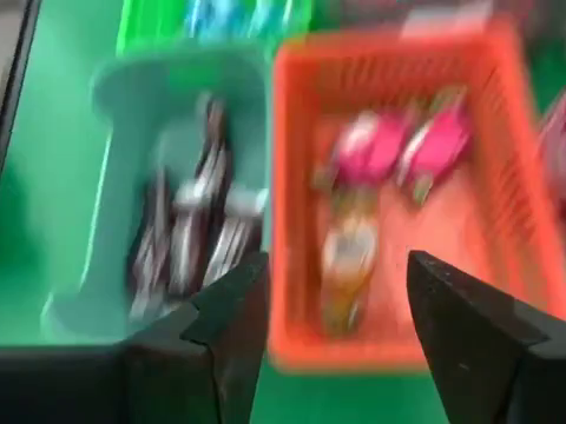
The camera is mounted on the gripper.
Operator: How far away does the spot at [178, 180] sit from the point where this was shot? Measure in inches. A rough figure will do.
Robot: 10 in
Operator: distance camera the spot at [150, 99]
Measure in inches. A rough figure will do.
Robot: 9 in
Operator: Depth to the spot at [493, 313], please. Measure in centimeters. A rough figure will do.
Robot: 7 cm
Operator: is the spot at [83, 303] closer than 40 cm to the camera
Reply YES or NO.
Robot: YES
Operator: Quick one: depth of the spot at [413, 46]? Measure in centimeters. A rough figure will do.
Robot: 19 cm
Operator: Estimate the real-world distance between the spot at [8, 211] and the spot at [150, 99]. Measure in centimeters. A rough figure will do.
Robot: 14 cm
